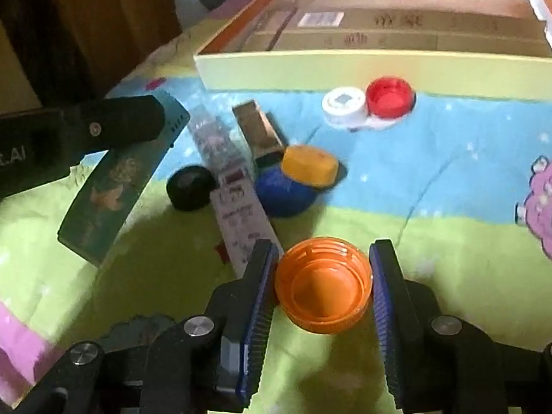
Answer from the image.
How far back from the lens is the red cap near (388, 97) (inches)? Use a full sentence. Seen from the camera, the red cap near (388, 97) lies at a depth of 10.3in.
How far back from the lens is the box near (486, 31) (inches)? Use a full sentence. Seen from the camera, the box near (486, 31) lies at a depth of 12.5in.
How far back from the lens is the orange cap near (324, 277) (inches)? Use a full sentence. Seen from the camera, the orange cap near (324, 277) lies at a depth of 4.5in.
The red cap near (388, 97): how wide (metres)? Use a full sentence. The estimated width of the red cap near (388, 97) is 0.033m.
